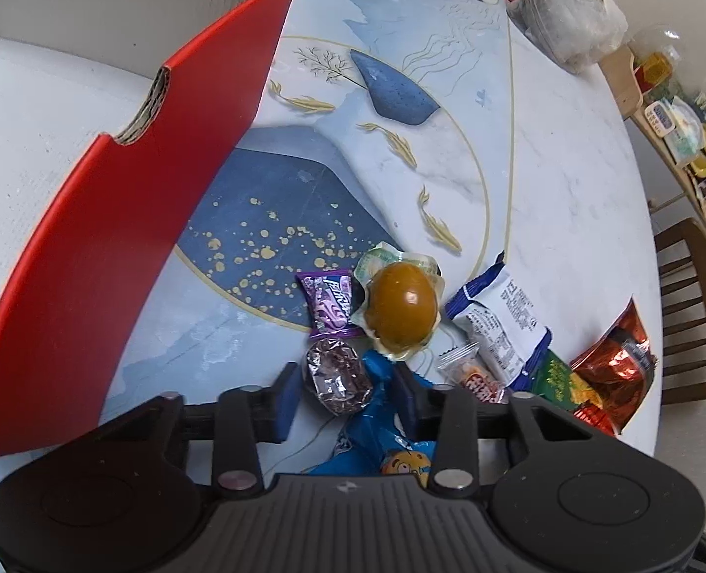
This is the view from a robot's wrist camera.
Q: For this image, determine the depth of pixel (658,284). Measure in cm.
A: 38.4
Q: What is the direct line distance between pixel (467,444) and pixel (567,375)? Measure in cm.
A: 20.5
Q: Pixel (253,31) — depth? Measure in cm.
A: 12.0
Q: When you look at this picture and think about how far things are from the camera, which would you say is nearer, pixel (355,185) or pixel (500,197)?
A: pixel (355,185)
Q: Quick check: how far is pixel (166,361) from pixel (500,197)? Measure in cm.
A: 26.8
Q: From the viewpoint of this shot, is pixel (467,444) under 10 centimeters away? (yes/no)
A: yes
Q: Depth reading at pixel (166,361)? Measure in cm.
A: 15.7
